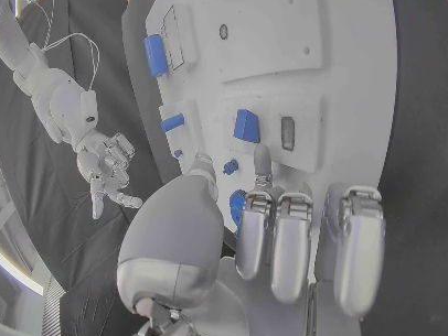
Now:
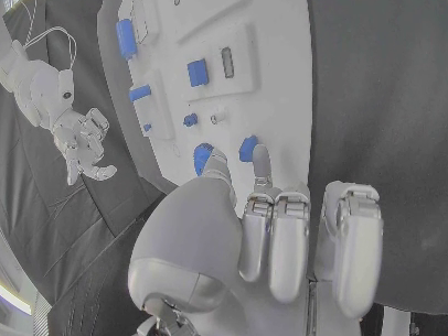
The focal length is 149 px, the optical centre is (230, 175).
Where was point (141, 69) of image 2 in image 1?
[173, 94]
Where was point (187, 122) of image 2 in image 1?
[227, 170]
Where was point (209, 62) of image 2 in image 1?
[262, 122]
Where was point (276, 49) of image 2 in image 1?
[347, 137]
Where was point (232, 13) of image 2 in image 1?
[299, 74]
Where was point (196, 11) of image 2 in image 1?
[252, 56]
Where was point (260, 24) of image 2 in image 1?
[334, 102]
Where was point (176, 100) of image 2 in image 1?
[213, 139]
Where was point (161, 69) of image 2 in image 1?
[198, 101]
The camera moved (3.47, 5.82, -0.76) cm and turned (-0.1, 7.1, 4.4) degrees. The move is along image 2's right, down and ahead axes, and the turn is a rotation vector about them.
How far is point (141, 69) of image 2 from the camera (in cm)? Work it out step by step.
In image 1: (173, 94)
Lens distortion: too large to triangulate
Depth by eye ≈ 25.8 cm
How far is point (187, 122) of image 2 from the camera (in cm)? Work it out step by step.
In image 1: (227, 170)
Lens distortion: too large to triangulate
Depth by eye ≈ 20.8 cm
